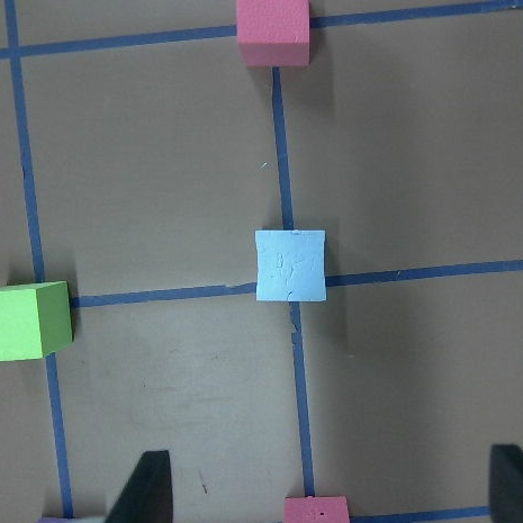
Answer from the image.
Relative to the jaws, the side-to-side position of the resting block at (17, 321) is 0.24 metres to the left.
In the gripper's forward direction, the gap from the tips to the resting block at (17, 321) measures 0.28 metres.
